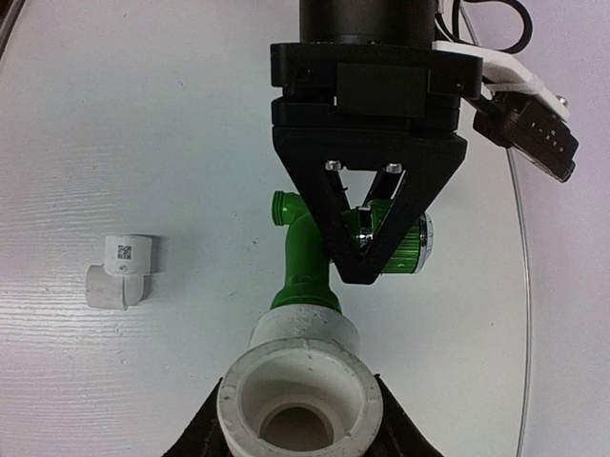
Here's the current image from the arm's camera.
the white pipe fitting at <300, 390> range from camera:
8.0 cm
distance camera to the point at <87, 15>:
25.5 cm
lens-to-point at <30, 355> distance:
20.2 cm
